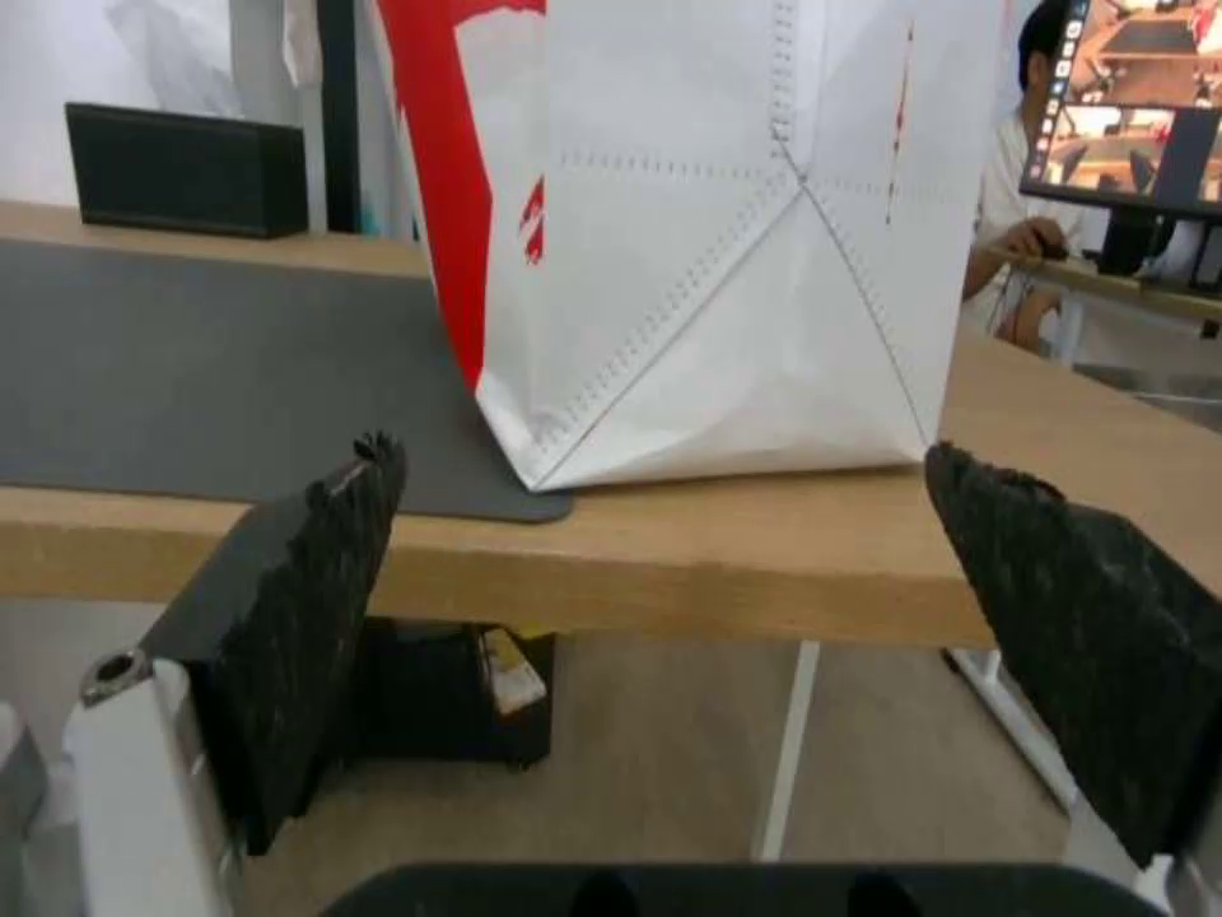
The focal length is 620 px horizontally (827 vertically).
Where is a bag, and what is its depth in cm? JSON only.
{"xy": [712, 256], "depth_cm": 22.5}
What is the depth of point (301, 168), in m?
0.80
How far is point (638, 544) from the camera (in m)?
0.21
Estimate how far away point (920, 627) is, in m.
0.20
